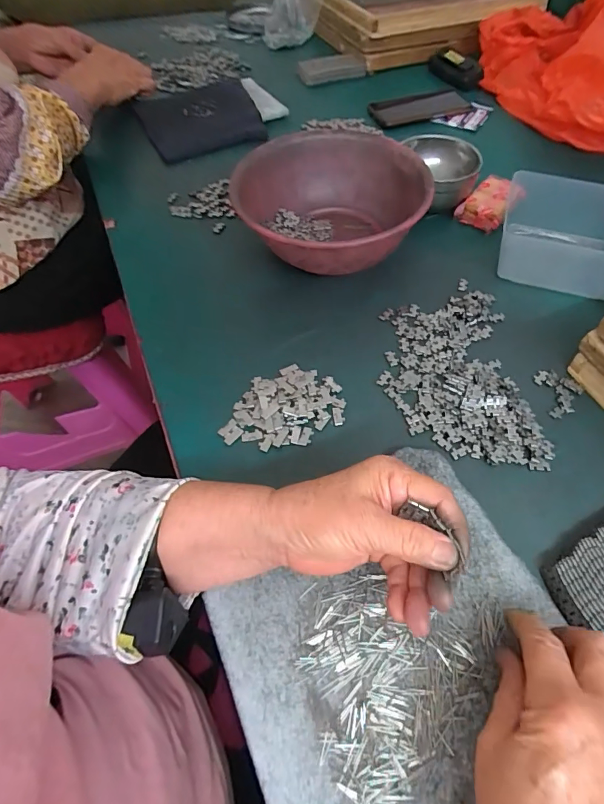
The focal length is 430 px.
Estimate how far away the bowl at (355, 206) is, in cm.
49.7
